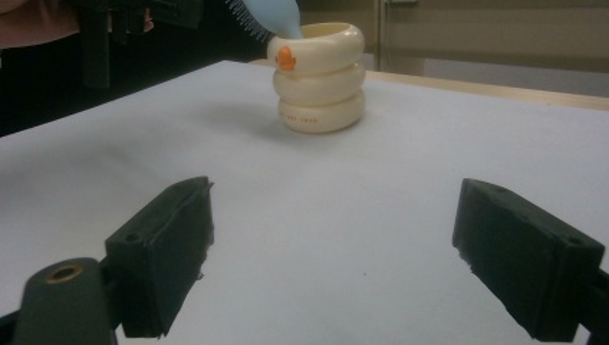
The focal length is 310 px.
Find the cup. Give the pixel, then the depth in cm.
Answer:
[318,76], 30.7 cm

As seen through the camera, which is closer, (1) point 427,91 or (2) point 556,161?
(2) point 556,161

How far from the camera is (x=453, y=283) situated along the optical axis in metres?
0.177

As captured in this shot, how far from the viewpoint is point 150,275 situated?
0.203 ft

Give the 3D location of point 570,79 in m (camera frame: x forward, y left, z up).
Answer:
(1.295, -1.121, 0.392)

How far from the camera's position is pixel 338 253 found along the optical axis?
20.6cm

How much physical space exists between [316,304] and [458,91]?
38.2 centimetres

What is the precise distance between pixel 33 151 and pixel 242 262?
362 mm

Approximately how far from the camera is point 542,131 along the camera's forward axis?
11.69 inches

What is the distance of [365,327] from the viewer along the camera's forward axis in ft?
0.536

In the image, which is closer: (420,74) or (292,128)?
(292,128)

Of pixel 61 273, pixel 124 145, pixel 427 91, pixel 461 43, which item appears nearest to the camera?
pixel 61 273

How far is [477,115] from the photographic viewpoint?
33.7cm

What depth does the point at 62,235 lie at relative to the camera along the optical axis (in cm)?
25.5

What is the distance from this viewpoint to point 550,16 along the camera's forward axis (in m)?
1.236

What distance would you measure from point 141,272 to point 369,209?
194 millimetres

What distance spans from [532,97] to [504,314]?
34.3 cm

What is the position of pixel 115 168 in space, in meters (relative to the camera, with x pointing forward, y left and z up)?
(0.336, 0.204, 0.005)
